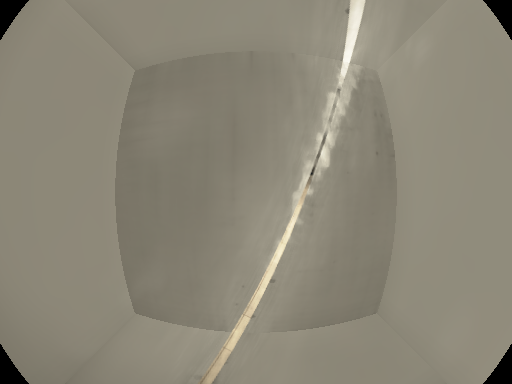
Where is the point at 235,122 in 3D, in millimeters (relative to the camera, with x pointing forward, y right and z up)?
(100, -12, 41)

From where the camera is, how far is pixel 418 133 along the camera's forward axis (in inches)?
2.46

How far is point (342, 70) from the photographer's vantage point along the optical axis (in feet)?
7.784

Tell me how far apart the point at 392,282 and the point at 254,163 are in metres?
0.139

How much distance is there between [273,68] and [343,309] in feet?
0.550

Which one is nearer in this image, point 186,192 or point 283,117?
point 186,192

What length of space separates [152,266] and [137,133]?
0.064 meters

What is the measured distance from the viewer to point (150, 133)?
0.050m

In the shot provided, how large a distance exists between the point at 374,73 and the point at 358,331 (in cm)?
31.6

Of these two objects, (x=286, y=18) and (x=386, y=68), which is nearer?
(x=286, y=18)

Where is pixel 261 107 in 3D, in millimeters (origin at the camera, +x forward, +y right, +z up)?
(125, 4, 64)

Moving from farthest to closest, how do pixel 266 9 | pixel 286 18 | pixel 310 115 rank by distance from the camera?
pixel 310 115 → pixel 286 18 → pixel 266 9

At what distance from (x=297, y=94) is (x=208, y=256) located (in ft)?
0.717

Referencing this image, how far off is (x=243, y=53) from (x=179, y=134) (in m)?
0.056

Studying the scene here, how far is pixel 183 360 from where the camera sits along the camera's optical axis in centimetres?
18.6

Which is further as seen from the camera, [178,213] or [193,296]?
[193,296]

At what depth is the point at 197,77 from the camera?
57 millimetres

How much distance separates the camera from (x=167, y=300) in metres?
0.097

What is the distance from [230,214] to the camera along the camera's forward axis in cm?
15.4

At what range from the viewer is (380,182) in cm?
10.3

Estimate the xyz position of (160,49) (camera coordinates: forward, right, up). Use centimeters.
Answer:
(3.7, -2.9, 4.3)

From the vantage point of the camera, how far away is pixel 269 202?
317 mm

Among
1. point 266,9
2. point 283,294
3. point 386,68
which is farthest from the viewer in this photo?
point 283,294
